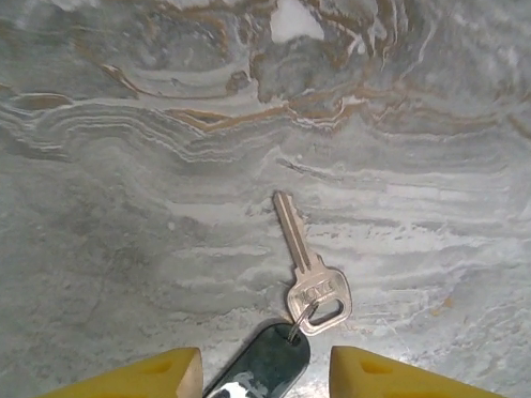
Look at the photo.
### Measured from the silver key, is the black oval fob up or down in the camera frame?
Down.

### Is a rightward move of the silver key required to bring it in line with the stationary gripper? True or false?
False.

